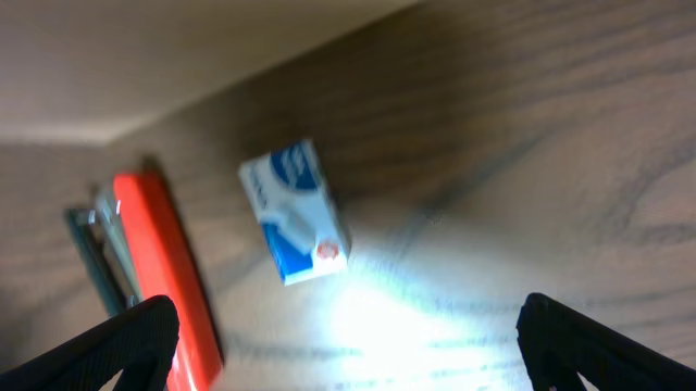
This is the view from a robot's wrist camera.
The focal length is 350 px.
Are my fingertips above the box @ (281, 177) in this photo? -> no
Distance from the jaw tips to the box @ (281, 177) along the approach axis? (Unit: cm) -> 6.1
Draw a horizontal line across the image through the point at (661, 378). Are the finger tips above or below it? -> above
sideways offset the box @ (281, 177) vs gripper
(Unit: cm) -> 2.6 to the left
